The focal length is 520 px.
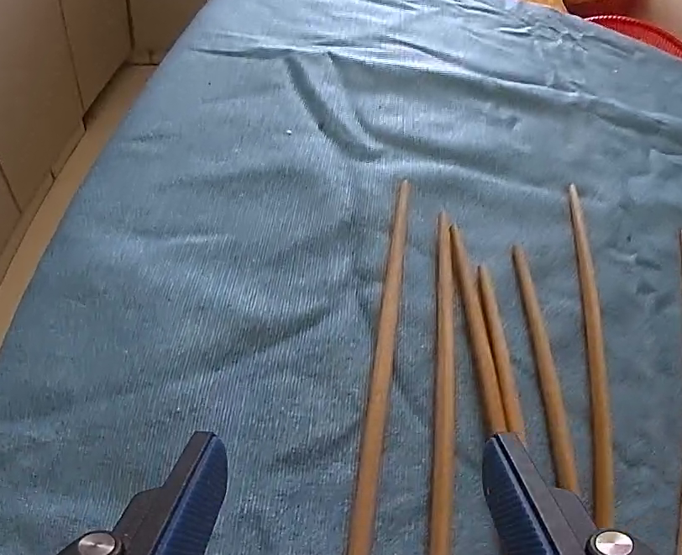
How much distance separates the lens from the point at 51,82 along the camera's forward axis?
1.090 metres

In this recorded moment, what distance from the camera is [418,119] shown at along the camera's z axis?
0.306 meters

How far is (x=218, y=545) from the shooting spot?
15.4 centimetres

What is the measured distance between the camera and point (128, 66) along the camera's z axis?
1.551 meters

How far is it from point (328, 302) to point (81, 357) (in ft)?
0.350

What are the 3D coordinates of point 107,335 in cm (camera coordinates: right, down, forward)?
(-9.5, 2.3, 19.5)

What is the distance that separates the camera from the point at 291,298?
0.219m

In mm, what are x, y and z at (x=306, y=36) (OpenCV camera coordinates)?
(-26, -179, 355)

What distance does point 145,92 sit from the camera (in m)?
0.294

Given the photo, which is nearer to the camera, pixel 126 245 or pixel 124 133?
pixel 126 245

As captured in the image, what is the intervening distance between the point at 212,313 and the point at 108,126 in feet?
4.590

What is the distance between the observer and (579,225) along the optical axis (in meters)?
0.266

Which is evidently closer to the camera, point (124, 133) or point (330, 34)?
point (124, 133)

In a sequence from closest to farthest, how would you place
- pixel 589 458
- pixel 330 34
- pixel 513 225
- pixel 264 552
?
pixel 264 552, pixel 589 458, pixel 513 225, pixel 330 34

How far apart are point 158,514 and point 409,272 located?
170 mm

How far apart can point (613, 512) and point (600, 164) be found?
22.9 centimetres

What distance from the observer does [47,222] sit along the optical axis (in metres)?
1.139

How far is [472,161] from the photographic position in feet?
0.948

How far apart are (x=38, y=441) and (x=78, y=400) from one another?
0.023 m

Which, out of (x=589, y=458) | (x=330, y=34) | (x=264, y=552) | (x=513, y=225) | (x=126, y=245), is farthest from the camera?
(x=330, y=34)

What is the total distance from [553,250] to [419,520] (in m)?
0.159

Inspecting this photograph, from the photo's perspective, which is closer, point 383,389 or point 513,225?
point 383,389

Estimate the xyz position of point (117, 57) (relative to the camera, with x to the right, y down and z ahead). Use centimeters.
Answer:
(-71.2, -70.6, 143.2)
